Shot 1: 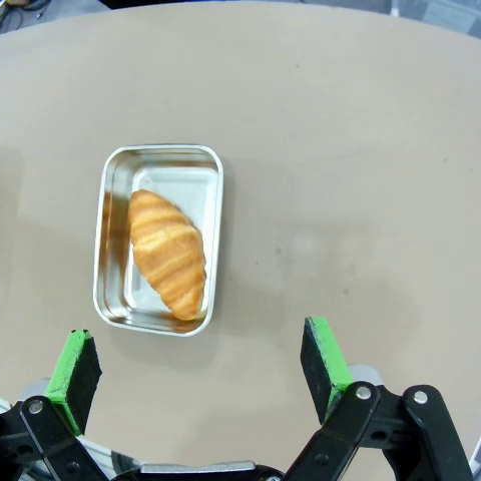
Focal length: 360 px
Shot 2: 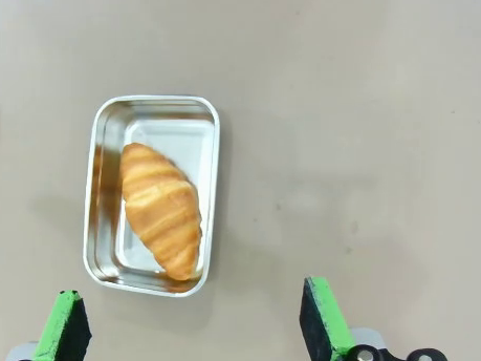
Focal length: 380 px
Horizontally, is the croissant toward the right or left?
left

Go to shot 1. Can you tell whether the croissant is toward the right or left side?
left

